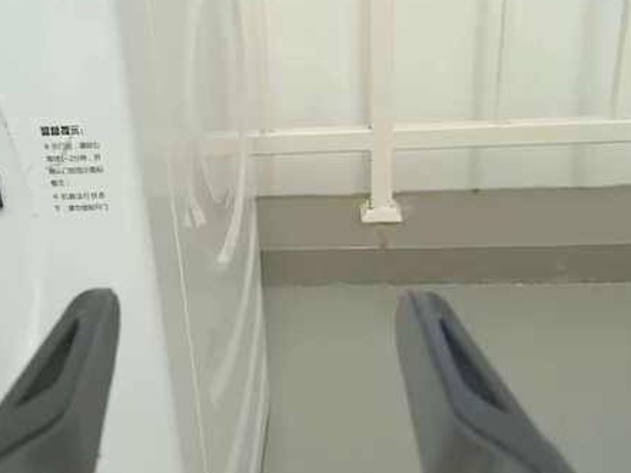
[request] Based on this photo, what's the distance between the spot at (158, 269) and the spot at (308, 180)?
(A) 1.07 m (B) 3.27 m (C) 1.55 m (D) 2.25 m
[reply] A
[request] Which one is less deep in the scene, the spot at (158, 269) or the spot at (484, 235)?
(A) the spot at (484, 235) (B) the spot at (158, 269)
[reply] B
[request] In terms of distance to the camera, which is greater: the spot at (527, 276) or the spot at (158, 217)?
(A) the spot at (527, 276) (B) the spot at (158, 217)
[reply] A
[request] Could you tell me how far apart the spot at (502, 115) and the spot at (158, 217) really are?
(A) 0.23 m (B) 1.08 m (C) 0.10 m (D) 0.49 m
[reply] B
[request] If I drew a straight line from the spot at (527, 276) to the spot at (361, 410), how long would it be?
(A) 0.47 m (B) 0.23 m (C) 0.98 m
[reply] A
